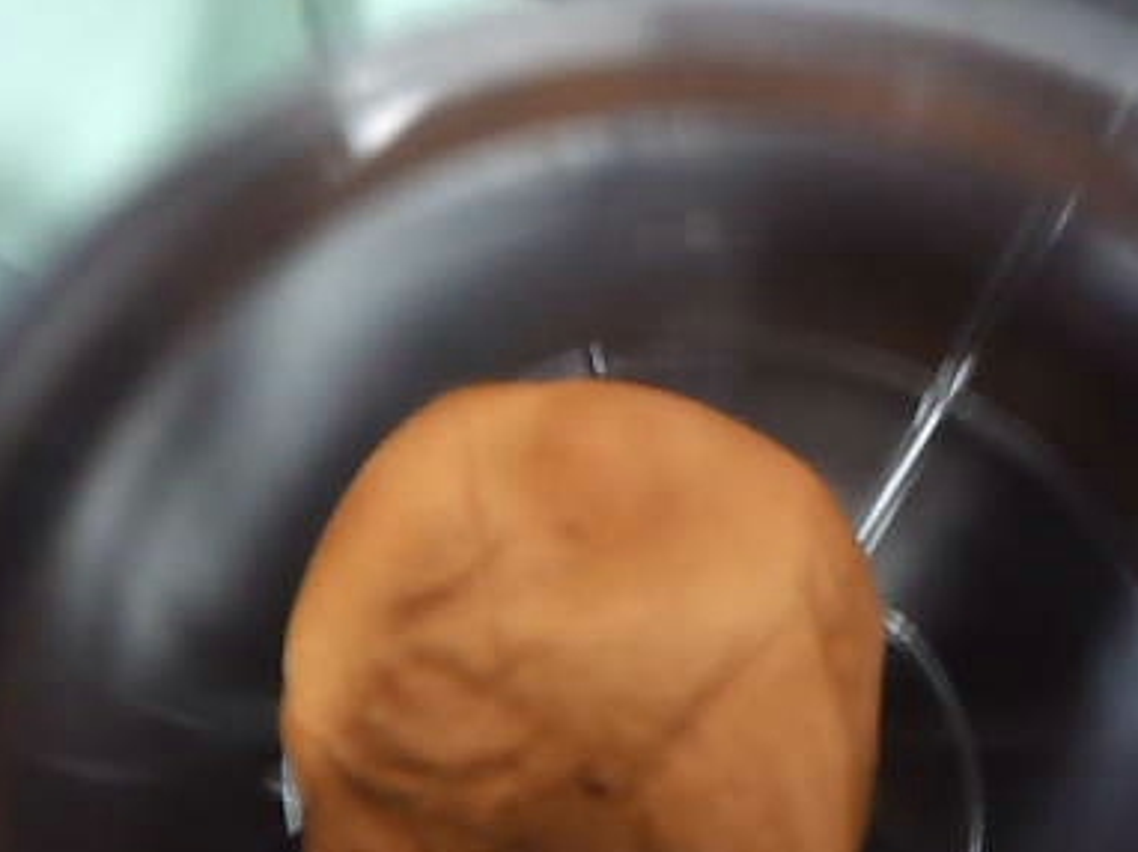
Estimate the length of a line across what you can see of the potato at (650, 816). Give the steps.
True span: about 4.1 cm
Edge pixels: (302, 816), (868, 816)
Span in the image = 868 - 302 = 566 px
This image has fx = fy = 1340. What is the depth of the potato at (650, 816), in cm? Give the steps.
Depth = focal length * true span / span in the image = 1340 * 4.1 / 566 = 9.7 cm
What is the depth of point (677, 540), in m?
0.099
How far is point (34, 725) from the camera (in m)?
0.136
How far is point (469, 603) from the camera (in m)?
0.096
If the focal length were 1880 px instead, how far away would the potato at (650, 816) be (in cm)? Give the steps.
Depth = focal length * true span / span in the image = 1880 * 4.1 / 566 = 13.6 cm
